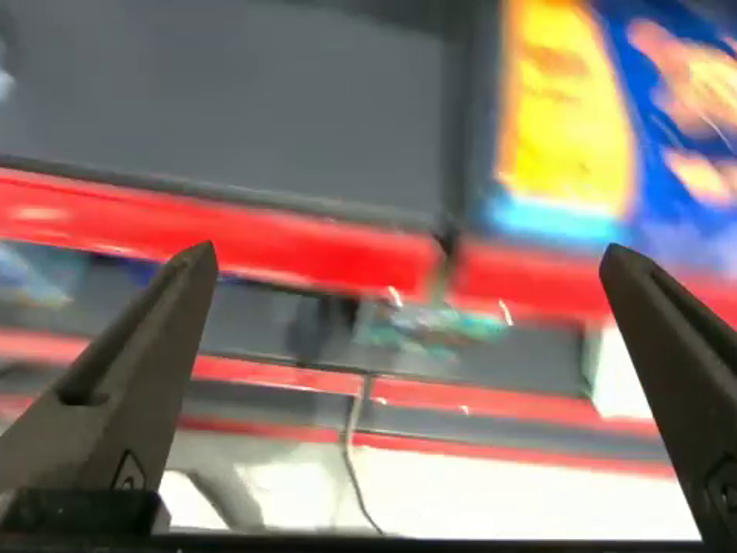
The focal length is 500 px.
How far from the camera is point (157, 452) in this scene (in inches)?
3.55

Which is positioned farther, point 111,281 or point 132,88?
point 111,281

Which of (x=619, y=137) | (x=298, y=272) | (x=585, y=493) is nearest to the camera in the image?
(x=619, y=137)

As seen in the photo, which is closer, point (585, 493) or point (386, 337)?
point (386, 337)

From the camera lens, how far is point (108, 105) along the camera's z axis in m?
0.265

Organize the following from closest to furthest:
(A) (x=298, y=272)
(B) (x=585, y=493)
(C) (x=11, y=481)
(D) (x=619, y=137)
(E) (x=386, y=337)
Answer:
(C) (x=11, y=481)
(D) (x=619, y=137)
(A) (x=298, y=272)
(E) (x=386, y=337)
(B) (x=585, y=493)

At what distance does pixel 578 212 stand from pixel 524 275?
55 mm

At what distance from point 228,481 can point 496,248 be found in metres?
0.836

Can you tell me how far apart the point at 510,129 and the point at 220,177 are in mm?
143

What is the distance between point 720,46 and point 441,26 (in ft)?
0.495

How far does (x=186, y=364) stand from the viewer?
10.5 centimetres

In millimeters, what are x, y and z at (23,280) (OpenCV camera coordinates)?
(-419, 5, 614)

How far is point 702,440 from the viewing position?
0.278 feet

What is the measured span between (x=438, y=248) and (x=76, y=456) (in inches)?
8.36

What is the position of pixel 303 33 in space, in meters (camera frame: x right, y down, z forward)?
(-0.038, -0.143, 0.298)

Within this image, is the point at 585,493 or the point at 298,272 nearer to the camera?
the point at 298,272

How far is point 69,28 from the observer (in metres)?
0.280

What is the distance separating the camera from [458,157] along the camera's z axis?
0.278 meters

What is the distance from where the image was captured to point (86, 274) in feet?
2.144

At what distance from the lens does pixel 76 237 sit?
0.271 m

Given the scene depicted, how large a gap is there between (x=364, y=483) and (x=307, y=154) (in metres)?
0.847

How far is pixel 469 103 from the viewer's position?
0.293 metres

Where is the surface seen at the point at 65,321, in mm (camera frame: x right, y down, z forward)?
(-378, 57, 631)
